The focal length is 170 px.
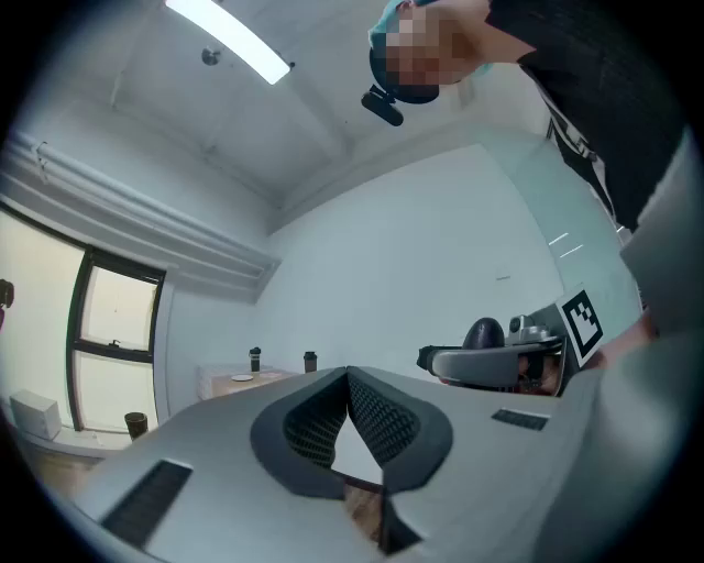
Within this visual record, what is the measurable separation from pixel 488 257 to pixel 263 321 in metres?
2.084

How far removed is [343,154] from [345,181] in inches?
19.23

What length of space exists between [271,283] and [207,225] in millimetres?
905

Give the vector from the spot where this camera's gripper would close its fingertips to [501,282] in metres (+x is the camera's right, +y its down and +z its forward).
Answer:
(0.744, -0.050, 0.564)

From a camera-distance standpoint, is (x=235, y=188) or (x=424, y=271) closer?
(x=424, y=271)

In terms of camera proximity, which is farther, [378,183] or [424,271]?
[378,183]

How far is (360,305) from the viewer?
3.649ft

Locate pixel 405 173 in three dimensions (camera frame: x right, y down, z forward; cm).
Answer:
(42.6, -87.2, 115.9)

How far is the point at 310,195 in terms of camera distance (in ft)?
6.149

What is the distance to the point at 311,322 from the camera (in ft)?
4.333

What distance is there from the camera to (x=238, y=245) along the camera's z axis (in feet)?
4.879

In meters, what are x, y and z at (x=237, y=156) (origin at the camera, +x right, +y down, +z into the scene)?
(-1.467, -1.594, 1.558)

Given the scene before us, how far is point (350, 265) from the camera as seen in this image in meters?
1.239

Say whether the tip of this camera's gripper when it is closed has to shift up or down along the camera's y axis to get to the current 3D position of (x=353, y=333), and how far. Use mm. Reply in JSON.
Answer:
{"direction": "down", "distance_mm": 301}

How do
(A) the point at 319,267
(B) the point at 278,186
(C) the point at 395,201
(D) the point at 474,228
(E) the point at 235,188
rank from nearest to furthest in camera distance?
1. (D) the point at 474,228
2. (C) the point at 395,201
3. (A) the point at 319,267
4. (E) the point at 235,188
5. (B) the point at 278,186

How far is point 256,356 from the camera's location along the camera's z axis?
1.247 meters

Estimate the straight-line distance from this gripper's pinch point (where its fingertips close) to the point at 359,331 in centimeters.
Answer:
100.0

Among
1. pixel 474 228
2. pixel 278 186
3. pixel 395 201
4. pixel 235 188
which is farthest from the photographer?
pixel 278 186

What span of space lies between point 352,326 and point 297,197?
1.909 m

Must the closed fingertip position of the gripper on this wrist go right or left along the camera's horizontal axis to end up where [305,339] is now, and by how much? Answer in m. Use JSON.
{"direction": "left", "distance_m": 0.402}

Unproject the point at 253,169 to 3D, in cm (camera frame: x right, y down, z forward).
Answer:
(-134.1, -152.1, 180.6)

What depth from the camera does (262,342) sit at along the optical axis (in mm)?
1663

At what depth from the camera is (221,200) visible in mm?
1508

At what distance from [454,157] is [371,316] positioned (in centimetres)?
132.3

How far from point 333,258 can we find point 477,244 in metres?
1.023

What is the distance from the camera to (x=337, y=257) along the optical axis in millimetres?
1331

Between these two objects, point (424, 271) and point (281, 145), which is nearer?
point (424, 271)
